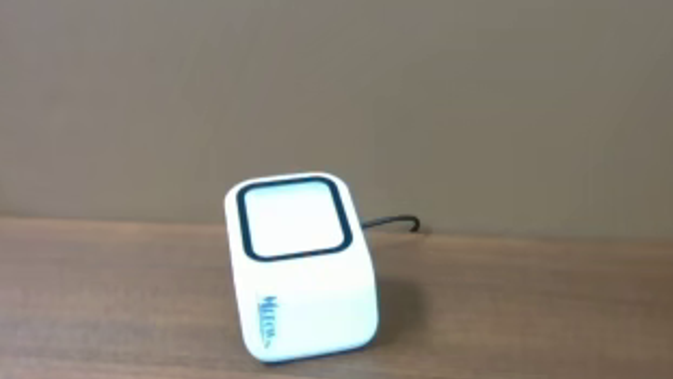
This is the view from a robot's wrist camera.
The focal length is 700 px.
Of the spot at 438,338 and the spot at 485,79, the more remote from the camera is the spot at 485,79.
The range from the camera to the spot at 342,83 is 61.4cm.
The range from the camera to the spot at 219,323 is 51.4cm.
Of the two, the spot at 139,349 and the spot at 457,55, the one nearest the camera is the spot at 139,349.
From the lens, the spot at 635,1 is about 52.5cm away.
